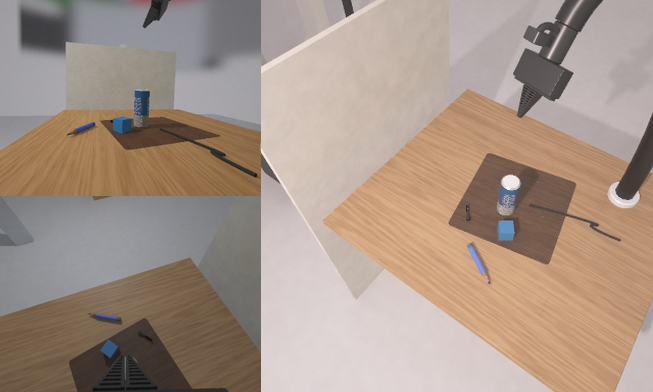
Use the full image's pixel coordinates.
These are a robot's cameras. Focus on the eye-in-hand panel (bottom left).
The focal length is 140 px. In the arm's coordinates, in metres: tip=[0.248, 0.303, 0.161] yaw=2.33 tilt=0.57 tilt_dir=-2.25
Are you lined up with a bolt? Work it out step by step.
Bolt: at (144, 335)
Going straight down, the gripper lands at: (133, 366)
Error right in the image ~ 0.037 m
Error up in the image ~ 0.100 m
Image right, in the arm's axes = (cos(yaw), sin(yaw)) = (cos(2.33), sin(2.33)) = (-0.688, 0.725)
Image up, in the arm's axes = (-sin(yaw), cos(yaw)) = (-0.725, -0.688)
Move = error right * image right + error up * image up = 0.037 * (-0.688, 0.725) + 0.100 * (-0.725, -0.688) = (-0.098, -0.042) m
Goal = tip + move = (0.248, 0.303) + (-0.098, -0.042) = (0.150, 0.261) m
Distance to move = sqrt((-0.098)**2 + (-0.042)**2) = 0.107 m
Lined up (within 0.02 m)? 0.107 >= 0.02, so no
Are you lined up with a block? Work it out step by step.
Block: at (110, 349)
Going straight down, the gripper lands at: (133, 366)
Error right in the image ~ -0.074 m
Error up in the image ~ 0.053 m
Image right, in the arm's axes = (cos(yaw), sin(yaw)) = (cos(2.33), sin(2.33)) = (-0.688, 0.725)
Image up, in the arm's axes = (-sin(yaw), cos(yaw)) = (-0.725, -0.688)
Move = error right * image right + error up * image up = -0.074 * (-0.688, 0.725) + 0.053 * (-0.725, -0.688) = (0.012, -0.090) m
Goal = tip + move = (0.248, 0.303) + (0.012, -0.090) = (0.260, 0.213) m
Distance to move = sqrt(0.012**2 + (-0.090)**2) = 0.091 m
Lined up (within 0.02 m)? 0.091 >= 0.02, so no
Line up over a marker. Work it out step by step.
Marker: at (106, 316)
Going straight down, the gripper lands at: (133, 366)
Error right in the image ~ -0.099 m
Error up in the image ~ 0.169 m
Image right, in the arm's axes = (cos(yaw), sin(yaw)) = (cos(2.33), sin(2.33)) = (-0.688, 0.725)
Image up, in the arm's axes = (-sin(yaw), cos(yaw)) = (-0.725, -0.688)
Move = error right * image right + error up * image up = -0.099 * (-0.688, 0.725) + 0.169 * (-0.725, -0.688) = (-0.054, -0.188) m
Goal = tip + move = (0.248, 0.303) + (-0.054, -0.188) = (0.194, 0.115) m
Distance to move = sqrt((-0.054)**2 + (-0.188)**2) = 0.196 m
Lined up before moving (within 0.02 m)? 0.196 >= 0.02, so no
